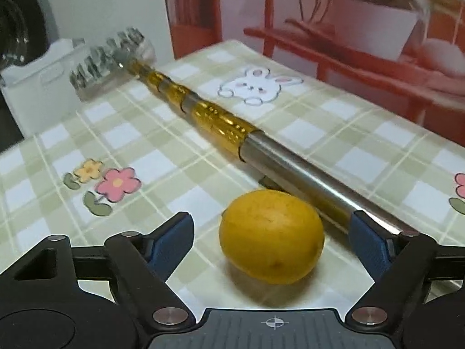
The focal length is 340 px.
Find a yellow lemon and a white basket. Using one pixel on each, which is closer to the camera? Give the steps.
Yellow lemon: pixel (272, 236), depth ≈ 17.0 cm
White basket: pixel (37, 88), depth ≈ 88.2 cm
Comparison: 17.0 < 88.2
Closer: yellow lemon
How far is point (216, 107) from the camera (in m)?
0.312
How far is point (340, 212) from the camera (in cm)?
21.5
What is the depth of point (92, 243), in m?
0.218
